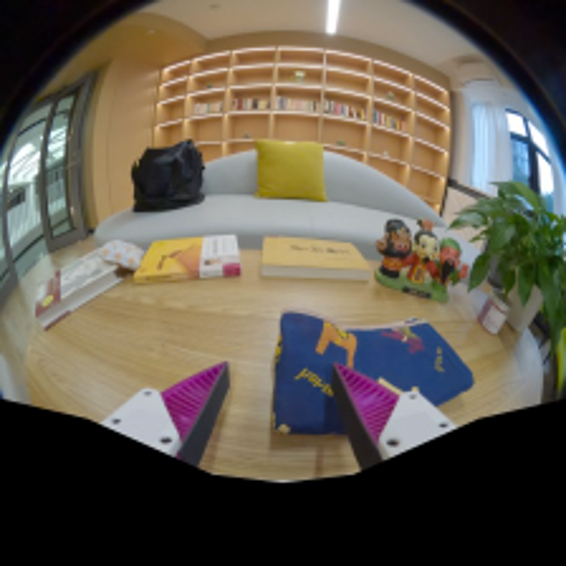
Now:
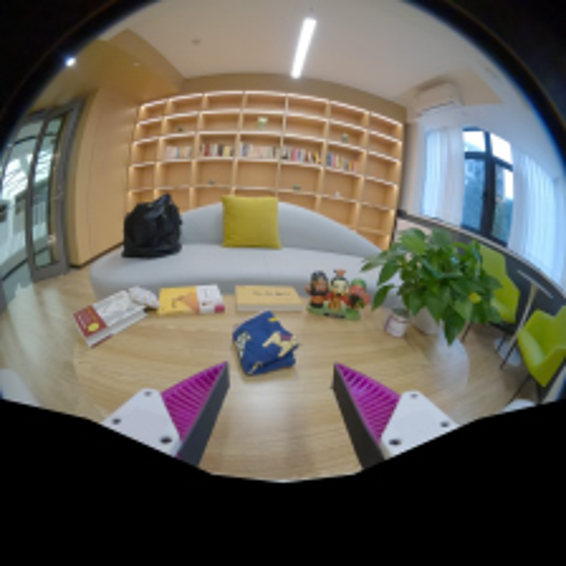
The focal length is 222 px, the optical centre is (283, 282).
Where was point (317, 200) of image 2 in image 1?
[364, 158]
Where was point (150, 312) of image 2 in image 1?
[126, 276]
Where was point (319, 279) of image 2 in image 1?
[399, 230]
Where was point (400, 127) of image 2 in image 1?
[446, 94]
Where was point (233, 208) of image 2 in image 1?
[269, 153]
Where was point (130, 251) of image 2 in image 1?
[140, 204]
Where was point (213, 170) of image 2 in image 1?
[247, 124]
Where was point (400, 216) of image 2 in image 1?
[451, 185]
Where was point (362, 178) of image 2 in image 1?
[411, 139]
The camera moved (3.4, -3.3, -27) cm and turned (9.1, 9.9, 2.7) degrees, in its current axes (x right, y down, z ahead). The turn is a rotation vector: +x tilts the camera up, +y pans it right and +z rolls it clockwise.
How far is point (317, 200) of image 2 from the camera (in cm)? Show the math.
Match in image 1: (364, 158)
Lens distortion: too large to triangulate
Estimated depth ≈ 286.7 cm
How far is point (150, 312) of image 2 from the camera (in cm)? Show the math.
Match in image 1: (126, 276)
Lens distortion: too large to triangulate
Estimated depth ≈ 56.7 cm
